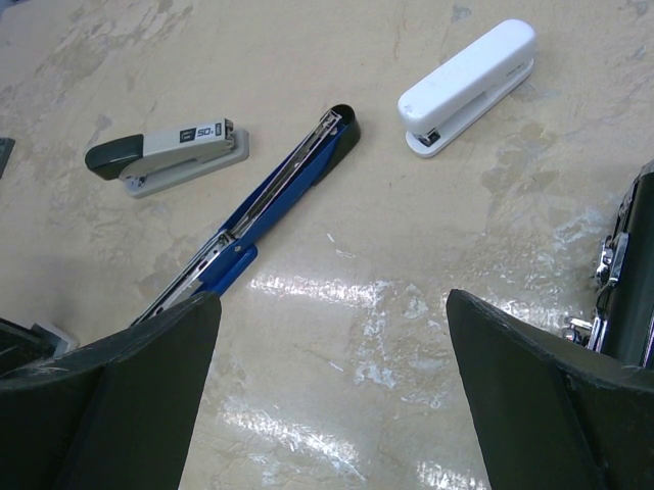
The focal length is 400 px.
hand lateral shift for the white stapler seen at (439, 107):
0.070 m right
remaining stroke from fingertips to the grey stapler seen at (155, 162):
0.222 m
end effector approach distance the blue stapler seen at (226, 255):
0.126 m
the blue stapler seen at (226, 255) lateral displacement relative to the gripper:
0.088 m left
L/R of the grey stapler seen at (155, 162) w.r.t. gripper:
left
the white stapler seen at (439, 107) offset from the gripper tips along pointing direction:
0.159 m
